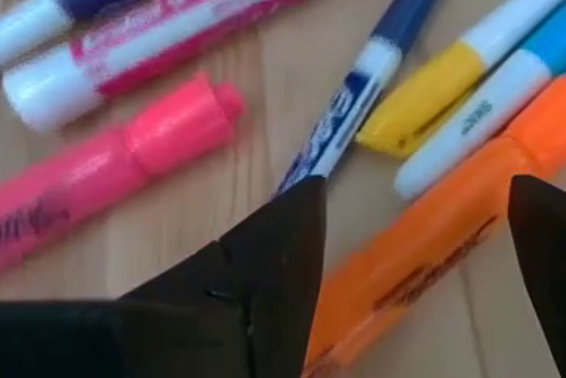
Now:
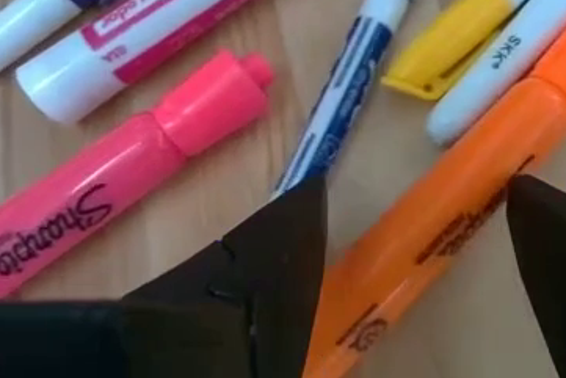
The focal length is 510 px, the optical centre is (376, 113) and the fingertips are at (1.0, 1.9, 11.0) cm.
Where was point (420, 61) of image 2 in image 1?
[394, 118]
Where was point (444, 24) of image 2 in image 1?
[418, 82]
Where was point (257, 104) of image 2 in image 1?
[224, 132]
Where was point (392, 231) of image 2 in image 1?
[358, 275]
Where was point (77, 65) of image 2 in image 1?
[61, 76]
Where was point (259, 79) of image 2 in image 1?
[230, 108]
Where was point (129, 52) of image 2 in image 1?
[111, 69]
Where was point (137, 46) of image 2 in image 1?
[119, 64]
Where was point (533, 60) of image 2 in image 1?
[505, 121]
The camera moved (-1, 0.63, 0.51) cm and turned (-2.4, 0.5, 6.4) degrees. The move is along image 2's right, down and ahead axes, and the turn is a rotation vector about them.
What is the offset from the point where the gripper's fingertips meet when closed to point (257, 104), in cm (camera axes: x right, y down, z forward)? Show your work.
In image 1: (224, 132)
Lens distortion: small
With the camera's turn undone = (224, 132) rotated by (2.4, -0.5, -6.4) degrees = (221, 128)
Shift in x = 221 - 257 = -36 px
Pixels from centre = 221 - 376 = -155 px
Depth = (focal length * move right - pixels from centre * move ahead) / shift = (510 * (-1) - (-155) * 0.51) / (-36) = (-510 - (-79.05)) / (-36) = -430.95 / (-36) = 12.0 cm
Right of the camera = (x - centre x) * depth / focal length = (257 - 376) * 12.0 / 510 = -2.8 cm
Down from the camera = (y - centre y) * depth / focal length = (104 - 113) * 12.0 / 510 = -0.2 cm
From the fingertips = (right, down, depth) - fingertips = (-2.8, -0.2, 12.0) - (1.0, 1.9, 11.0) = (-3.8, -2.1, 1.0) cm
Between the fingers? no
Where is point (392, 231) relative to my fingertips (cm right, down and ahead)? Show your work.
In image 1: (358, 275)
Lens distortion: small
With the camera's turn undone = (358, 275) rotated by (2.4, -0.5, -6.4) degrees = (371, 253)
Shift in y = 253 - 231 = 22 px
Pixels from centre = 253 - 113 = 140 px
Depth = (focal length * move down - pixels from centre * move ahead) / shift = (510 * 0.63 - 140 * 0.51) / 22 = (321.3 - 71.4) / 22 = 249.9 / 22 = 11.4 cm
Right of the camera = (x - centre x) * depth / focal length = (392 - 376) * 11.4 / 510 = 0.4 cm
Down from the camera = (y - centre y) * depth / focal length = (231 - 113) * 11.4 / 510 = 2.6 cm
From the fingertips = (right, down, depth) - fingertips = (0.4, 2.6, 11.4) - (1.0, 1.9, 11.0) = (-0.6, 0.7, 0.4) cm
Between the fingers? yes
